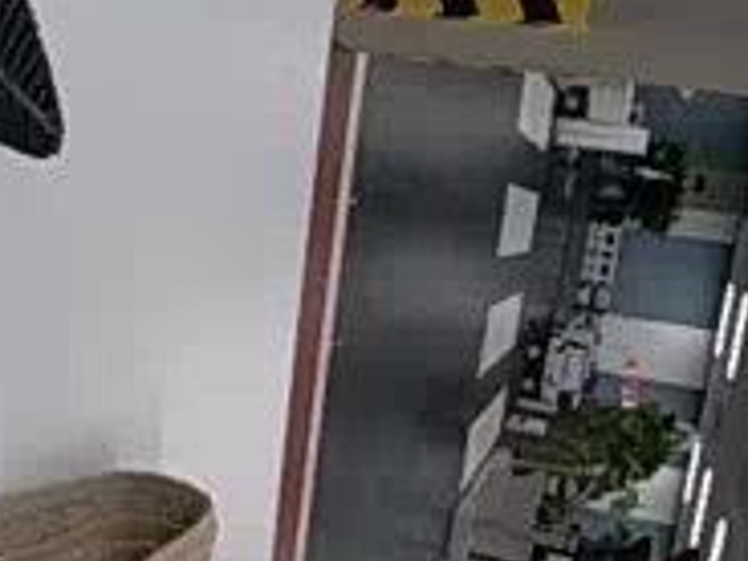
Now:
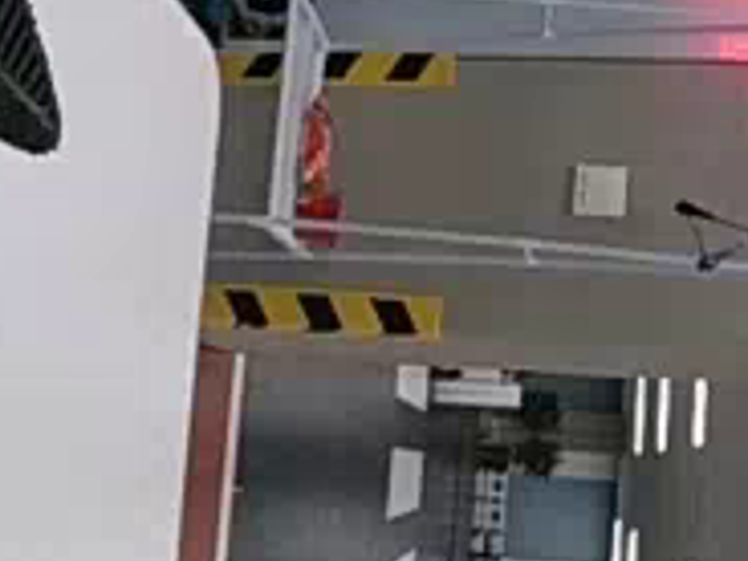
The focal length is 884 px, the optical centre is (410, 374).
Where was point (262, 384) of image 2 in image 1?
[384, 95]
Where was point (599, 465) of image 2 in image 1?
[718, 225]
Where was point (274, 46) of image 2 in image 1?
out of view
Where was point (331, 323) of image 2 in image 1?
[466, 7]
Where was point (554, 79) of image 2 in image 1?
out of view
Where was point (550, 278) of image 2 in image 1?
out of view
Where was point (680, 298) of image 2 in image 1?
out of view
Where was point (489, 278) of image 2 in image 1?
out of view
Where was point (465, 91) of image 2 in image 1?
out of view
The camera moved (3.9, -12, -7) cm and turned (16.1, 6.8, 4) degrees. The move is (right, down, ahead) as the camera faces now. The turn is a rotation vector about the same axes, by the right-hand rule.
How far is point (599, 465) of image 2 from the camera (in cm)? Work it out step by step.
Same point in image 1: (718, 225)
Lens distortion: small
Without the rotation = (718, 225) rotated by (-16.1, -6.8, -4) degrees = (599, 459)
Parallax in y = 459 - 465 = -6 px, too small to triangulate
Depth ~ 1339.3 cm
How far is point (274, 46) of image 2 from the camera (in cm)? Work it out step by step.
Same point in image 1: out of view, so can't triangulate
Depth ~ 226.0 cm
